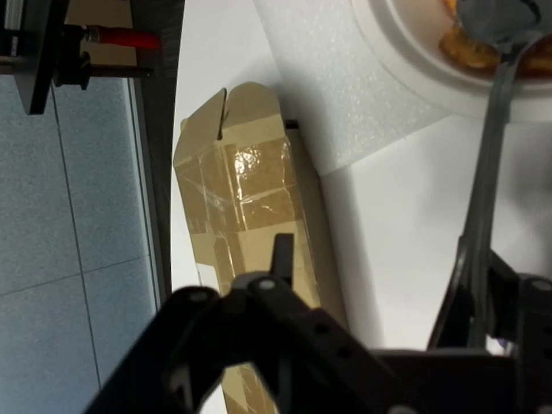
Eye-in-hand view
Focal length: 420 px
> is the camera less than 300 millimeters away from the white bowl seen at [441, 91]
Yes.
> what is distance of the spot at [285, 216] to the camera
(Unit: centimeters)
Its depth is about 24.2 centimeters.
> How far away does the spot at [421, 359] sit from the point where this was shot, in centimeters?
About 9.3 centimeters.
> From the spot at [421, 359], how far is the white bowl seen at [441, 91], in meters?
That's roughly 0.101 meters.
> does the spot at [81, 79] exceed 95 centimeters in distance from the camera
No.
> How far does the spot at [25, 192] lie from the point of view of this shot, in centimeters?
About 185.4 centimeters.
